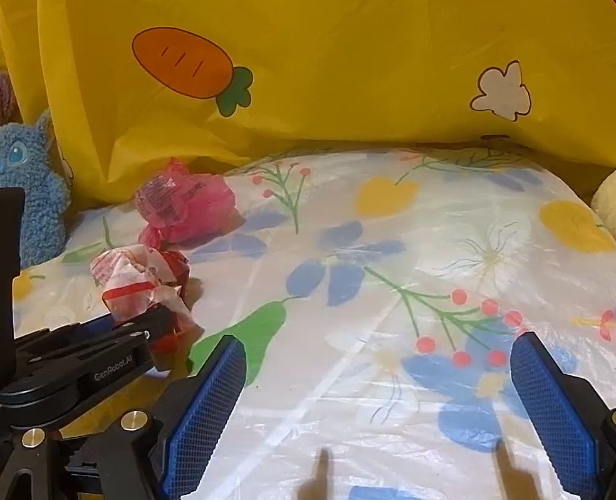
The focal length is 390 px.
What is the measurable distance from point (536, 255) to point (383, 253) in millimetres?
124

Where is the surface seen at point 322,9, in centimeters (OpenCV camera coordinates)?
(0.5, -21.6, 30.2)

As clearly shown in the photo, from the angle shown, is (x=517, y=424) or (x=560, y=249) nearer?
(x=517, y=424)

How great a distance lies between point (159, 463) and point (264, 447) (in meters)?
0.14

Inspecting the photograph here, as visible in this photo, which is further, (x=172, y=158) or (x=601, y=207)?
(x=172, y=158)

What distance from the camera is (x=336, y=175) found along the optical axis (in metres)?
0.41

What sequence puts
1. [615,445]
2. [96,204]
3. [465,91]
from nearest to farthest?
[615,445] < [465,91] < [96,204]

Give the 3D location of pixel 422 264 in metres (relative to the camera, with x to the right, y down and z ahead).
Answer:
(0.087, 0.011, 0.287)

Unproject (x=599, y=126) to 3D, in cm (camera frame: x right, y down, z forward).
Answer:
(32.1, -14.2, 32.7)

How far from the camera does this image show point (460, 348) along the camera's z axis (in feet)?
0.73

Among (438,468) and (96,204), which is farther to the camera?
(96,204)

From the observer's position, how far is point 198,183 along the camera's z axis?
1.142 feet

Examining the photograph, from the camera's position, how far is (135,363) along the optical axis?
17.5 cm

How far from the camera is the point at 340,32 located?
312mm

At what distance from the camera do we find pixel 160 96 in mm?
429

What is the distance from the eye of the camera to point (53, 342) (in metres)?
0.20

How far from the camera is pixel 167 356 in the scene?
26.4 centimetres

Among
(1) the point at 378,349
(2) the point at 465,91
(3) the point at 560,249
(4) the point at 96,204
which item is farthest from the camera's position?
(4) the point at 96,204

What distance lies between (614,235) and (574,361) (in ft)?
0.64

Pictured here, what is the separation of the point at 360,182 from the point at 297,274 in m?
0.13

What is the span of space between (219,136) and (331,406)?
1.202 ft

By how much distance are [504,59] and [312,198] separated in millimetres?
232

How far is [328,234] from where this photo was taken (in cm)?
35.1
